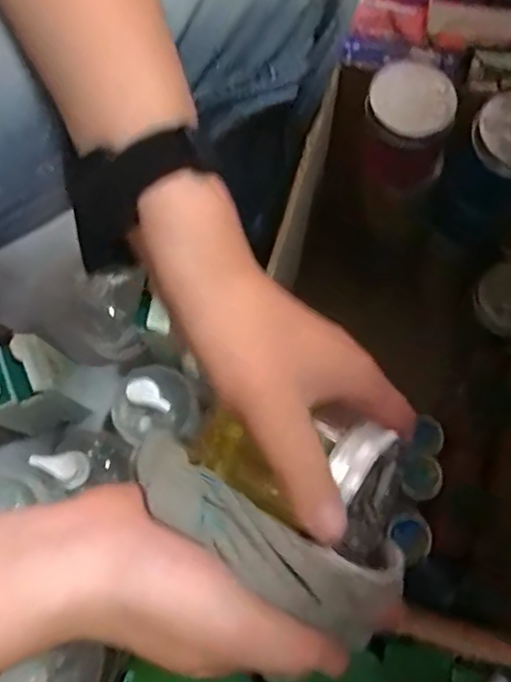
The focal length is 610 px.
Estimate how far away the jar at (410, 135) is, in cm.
50.8
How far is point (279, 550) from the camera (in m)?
0.221
